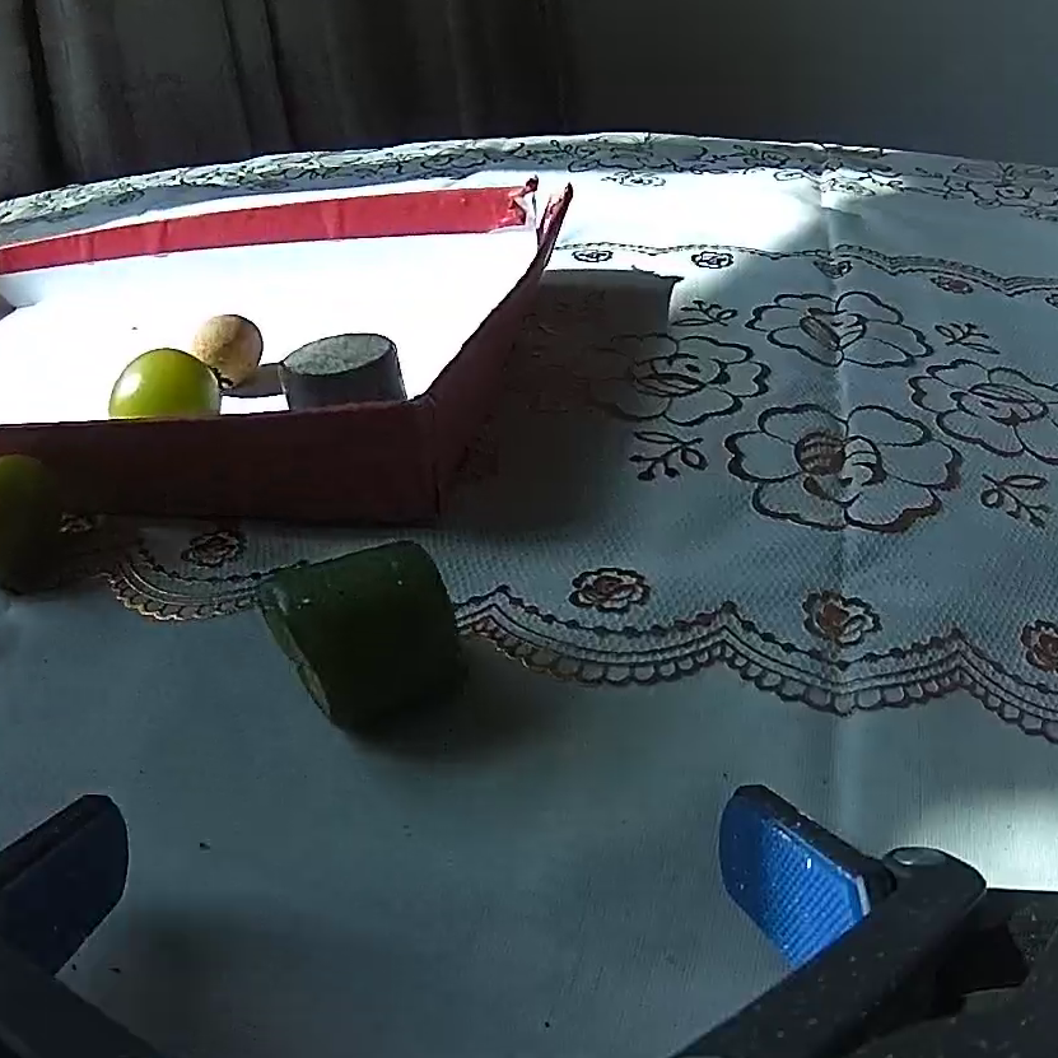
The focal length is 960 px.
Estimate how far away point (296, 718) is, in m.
0.193
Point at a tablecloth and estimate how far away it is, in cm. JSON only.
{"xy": [881, 520], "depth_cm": 21.8}
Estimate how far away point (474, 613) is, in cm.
21.4
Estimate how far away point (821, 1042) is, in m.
0.060
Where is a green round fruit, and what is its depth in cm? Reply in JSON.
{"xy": [164, 382], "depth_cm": 27.1}
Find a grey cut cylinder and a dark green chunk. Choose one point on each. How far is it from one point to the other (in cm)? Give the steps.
Grey cut cylinder: at (343, 369), depth ≈ 24.5 cm
Dark green chunk: at (366, 630), depth ≈ 17.6 cm
Difference in the image plane ≈ 6.5 cm
Depth difference = 24.5 - 17.6 = 6.9 cm
Straight-line distance = sqrt(difference in the image plane^2 + depth difference^2) = sqrt(6.5^2 + 6.9^2) = 9.5 cm
